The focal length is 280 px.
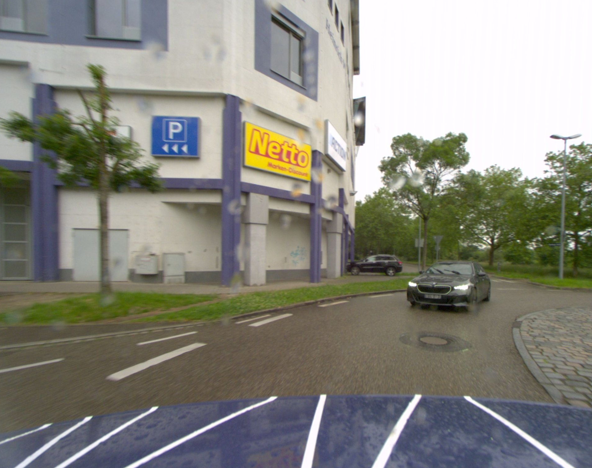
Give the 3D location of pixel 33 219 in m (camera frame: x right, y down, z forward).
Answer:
(-9.95, -0.49, 11.90)

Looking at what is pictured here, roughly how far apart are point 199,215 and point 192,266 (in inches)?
90.9

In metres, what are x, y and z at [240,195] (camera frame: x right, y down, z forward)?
(-2.27, -1.56, 12.23)

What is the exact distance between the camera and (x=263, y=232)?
42.1ft

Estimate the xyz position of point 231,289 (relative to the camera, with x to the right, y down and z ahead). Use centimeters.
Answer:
(-262, 229, 1177)

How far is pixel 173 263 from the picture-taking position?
39.6ft

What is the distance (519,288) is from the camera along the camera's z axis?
47.5 ft

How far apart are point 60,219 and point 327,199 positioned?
41.0ft

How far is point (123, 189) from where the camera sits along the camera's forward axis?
364 inches

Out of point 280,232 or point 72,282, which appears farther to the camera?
point 280,232

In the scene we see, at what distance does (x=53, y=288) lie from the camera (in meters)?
11.1

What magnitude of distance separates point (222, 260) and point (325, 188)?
7.29 m

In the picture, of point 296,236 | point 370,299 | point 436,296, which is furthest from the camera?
point 296,236

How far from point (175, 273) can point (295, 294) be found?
5.27m

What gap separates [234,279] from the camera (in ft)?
38.8

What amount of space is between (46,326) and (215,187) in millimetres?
6794

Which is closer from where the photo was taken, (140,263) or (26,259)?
(140,263)

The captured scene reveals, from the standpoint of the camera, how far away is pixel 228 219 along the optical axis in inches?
464

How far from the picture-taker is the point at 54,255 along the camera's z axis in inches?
475

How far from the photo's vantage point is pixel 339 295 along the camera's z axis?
10.5 meters

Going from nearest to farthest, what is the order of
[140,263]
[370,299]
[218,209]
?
[370,299]
[140,263]
[218,209]

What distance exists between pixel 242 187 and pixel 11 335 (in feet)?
26.3
